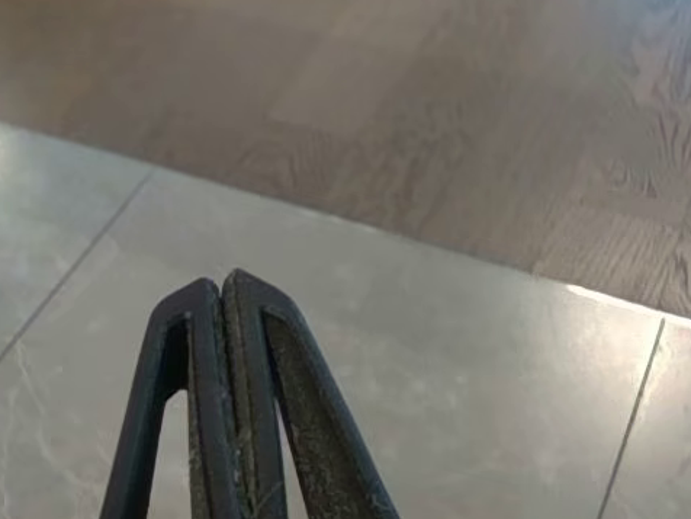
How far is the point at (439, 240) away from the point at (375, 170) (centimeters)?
13.4
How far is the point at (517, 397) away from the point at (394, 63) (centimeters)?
54.7
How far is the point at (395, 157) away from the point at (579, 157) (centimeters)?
20.8
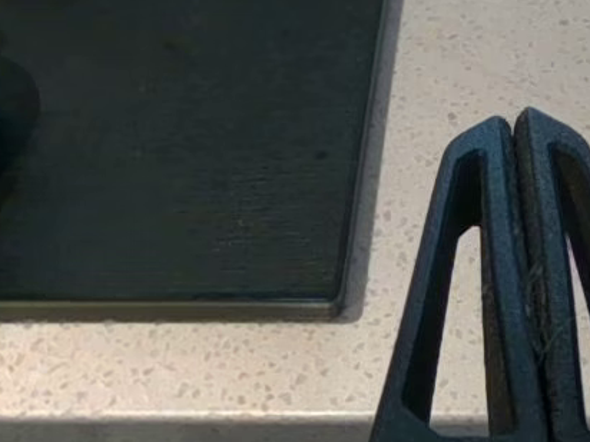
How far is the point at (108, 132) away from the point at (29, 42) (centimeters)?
9.2
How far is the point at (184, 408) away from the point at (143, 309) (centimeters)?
4.8
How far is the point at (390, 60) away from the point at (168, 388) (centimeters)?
18.8
